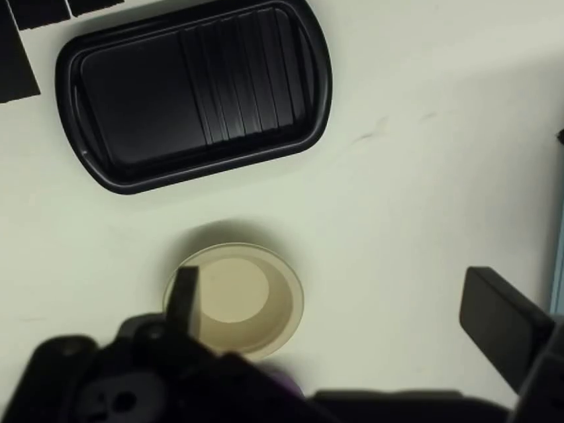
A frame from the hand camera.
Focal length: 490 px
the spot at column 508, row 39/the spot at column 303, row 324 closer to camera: spot at column 508, row 39
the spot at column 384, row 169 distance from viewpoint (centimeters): 54.5
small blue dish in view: N.
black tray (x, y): column 138, row 110
